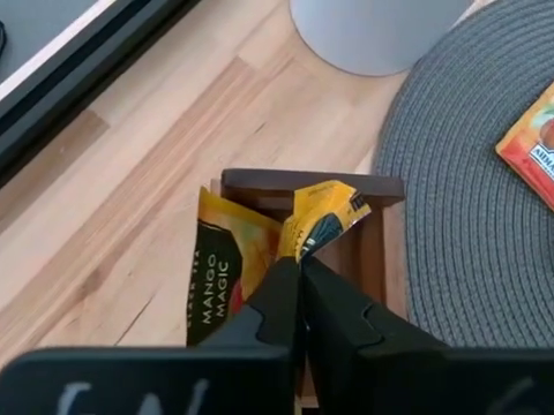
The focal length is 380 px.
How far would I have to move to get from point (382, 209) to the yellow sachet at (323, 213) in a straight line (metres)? 0.060 meters
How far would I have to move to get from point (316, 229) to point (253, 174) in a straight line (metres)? 0.043 meters
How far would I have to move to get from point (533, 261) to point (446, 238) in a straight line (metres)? 0.053 meters
